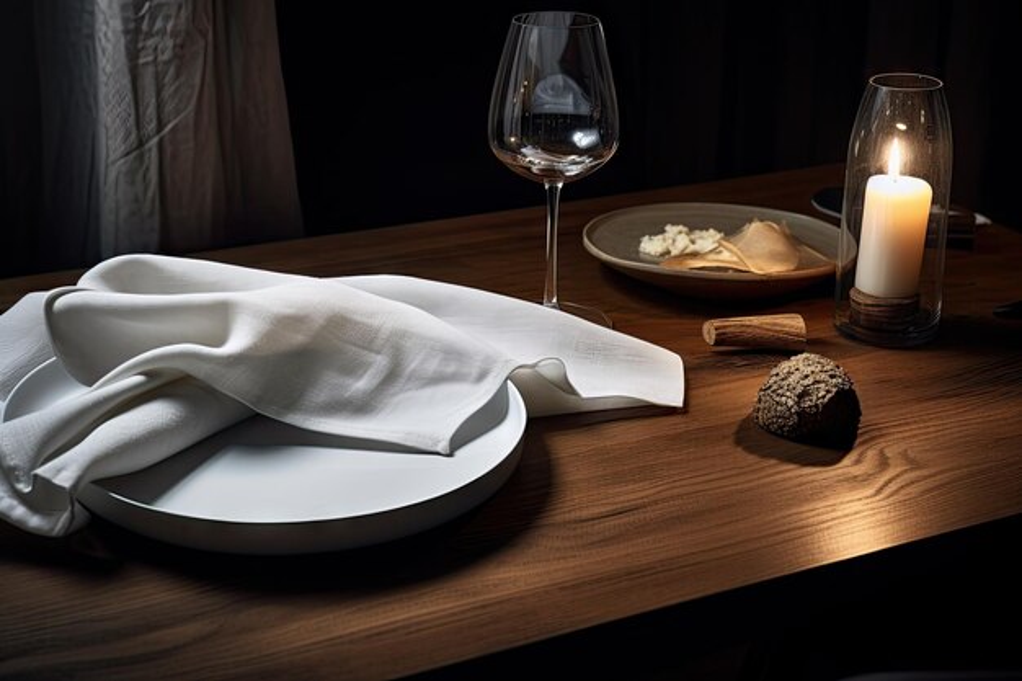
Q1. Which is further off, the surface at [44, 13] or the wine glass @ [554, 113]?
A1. the surface at [44, 13]

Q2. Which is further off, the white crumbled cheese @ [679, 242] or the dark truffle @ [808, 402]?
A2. the white crumbled cheese

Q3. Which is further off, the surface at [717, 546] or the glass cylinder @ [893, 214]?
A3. the glass cylinder @ [893, 214]

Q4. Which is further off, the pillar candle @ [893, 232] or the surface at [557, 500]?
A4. the pillar candle @ [893, 232]

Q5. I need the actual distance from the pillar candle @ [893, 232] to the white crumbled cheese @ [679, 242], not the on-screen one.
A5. 21.2 cm

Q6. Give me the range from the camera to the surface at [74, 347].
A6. 128.4 cm

